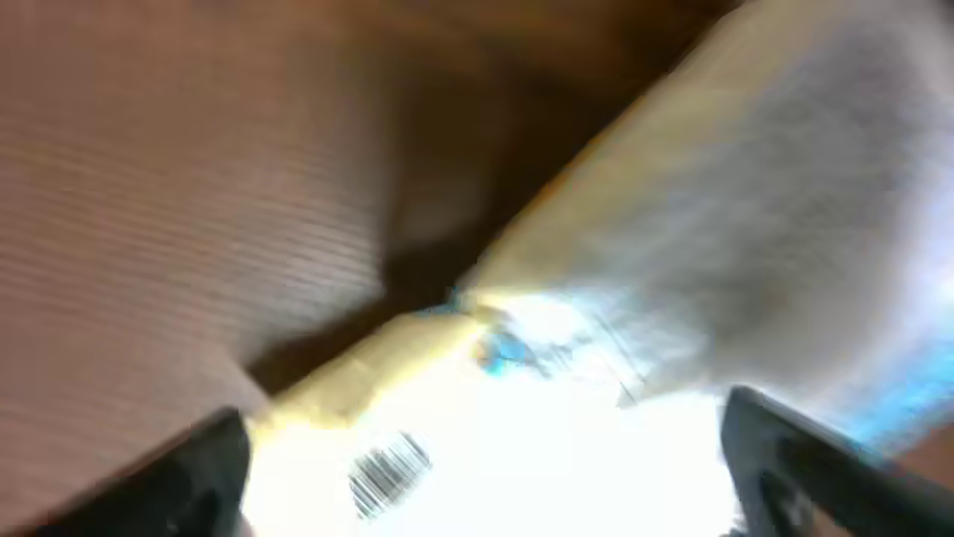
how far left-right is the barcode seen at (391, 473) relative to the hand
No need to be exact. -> left by 22 mm
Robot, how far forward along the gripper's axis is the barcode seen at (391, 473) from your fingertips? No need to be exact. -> around 22 mm
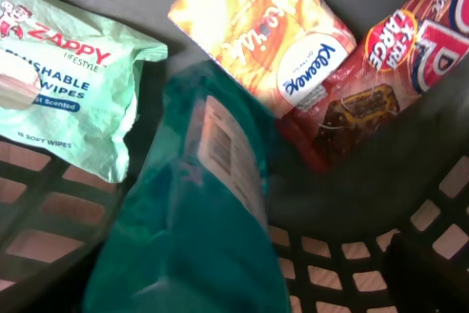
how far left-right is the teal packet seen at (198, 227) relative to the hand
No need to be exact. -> left by 10 mm
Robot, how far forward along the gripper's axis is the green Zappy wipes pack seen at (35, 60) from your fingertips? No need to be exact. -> around 61 mm
